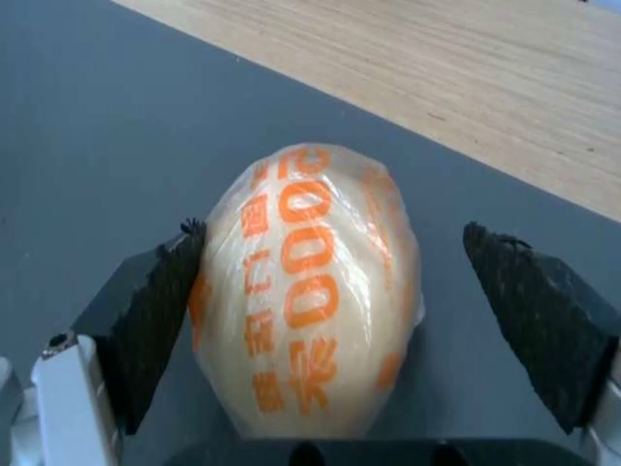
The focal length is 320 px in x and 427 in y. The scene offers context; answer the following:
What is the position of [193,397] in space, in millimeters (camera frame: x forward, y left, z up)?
(122, 46, -48)

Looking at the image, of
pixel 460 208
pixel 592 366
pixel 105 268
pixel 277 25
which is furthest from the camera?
pixel 277 25

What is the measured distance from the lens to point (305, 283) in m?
0.093

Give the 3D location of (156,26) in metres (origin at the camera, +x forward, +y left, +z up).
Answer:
(0.234, 0.116, 0.117)

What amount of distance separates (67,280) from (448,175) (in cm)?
20.1

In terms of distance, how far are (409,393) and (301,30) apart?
0.710ft

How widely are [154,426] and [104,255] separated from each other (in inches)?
2.62

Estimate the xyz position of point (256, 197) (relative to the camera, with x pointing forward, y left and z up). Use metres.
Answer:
(0.107, 0.018, 0.009)

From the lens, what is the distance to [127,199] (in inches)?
6.32

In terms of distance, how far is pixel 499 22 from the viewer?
288 millimetres

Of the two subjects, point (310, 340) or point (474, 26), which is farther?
point (474, 26)

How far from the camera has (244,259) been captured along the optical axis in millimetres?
101

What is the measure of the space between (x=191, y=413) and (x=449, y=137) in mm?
190

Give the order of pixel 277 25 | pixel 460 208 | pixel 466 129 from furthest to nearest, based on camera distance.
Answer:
pixel 277 25 > pixel 466 129 > pixel 460 208

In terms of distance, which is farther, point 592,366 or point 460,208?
point 460,208

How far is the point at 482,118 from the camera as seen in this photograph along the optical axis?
219 millimetres

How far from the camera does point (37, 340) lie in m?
0.126

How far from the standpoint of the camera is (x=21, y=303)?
0.132 metres

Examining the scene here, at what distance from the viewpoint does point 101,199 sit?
0.159m

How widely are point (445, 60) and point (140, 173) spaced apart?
0.230 metres

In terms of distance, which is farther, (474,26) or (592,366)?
(474,26)

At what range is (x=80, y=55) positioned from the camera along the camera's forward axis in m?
0.210

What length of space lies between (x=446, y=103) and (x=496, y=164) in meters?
0.049
